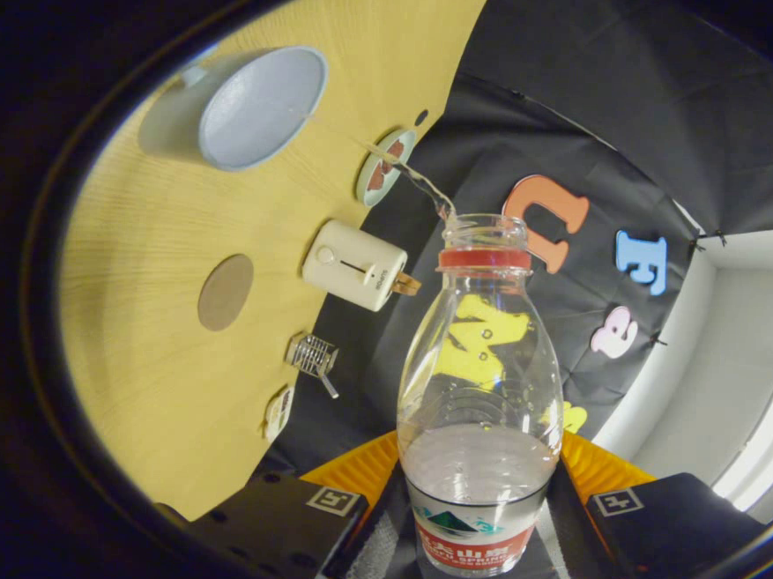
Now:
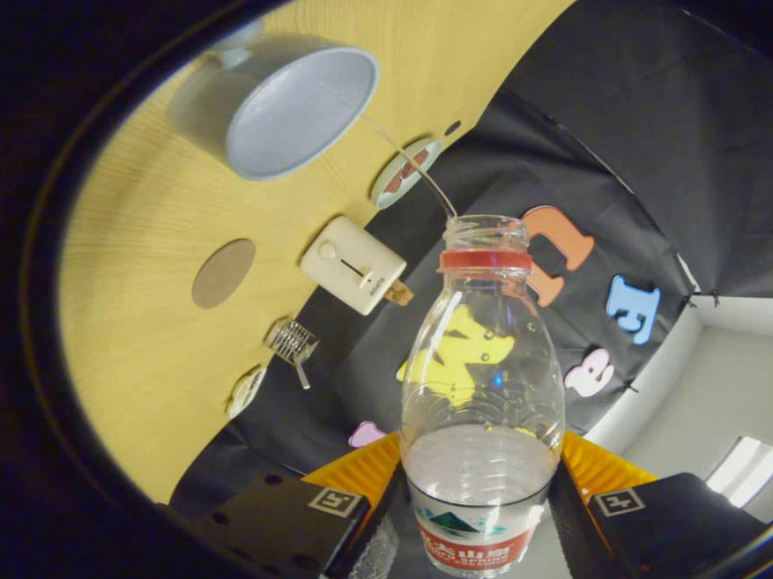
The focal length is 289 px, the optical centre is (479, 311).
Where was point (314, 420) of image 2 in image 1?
[351, 429]
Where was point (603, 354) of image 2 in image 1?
[623, 311]
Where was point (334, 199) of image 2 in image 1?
[321, 204]
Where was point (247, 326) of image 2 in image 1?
[263, 346]
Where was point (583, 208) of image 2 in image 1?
[570, 171]
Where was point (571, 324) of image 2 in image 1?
[584, 286]
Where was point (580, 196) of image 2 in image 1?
[564, 161]
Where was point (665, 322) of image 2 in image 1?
[678, 269]
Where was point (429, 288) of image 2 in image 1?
[433, 282]
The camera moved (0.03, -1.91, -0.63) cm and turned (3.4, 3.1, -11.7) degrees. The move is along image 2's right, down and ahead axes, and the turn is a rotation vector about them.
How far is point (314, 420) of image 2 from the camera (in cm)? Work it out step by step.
Match in image 1: (351, 429)
Lens distortion: too large to triangulate
Depth ≈ 81.4 cm
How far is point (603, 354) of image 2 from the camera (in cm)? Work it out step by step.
Match in image 1: (623, 311)
Lens distortion: too large to triangulate
Depth ≈ 117.9 cm
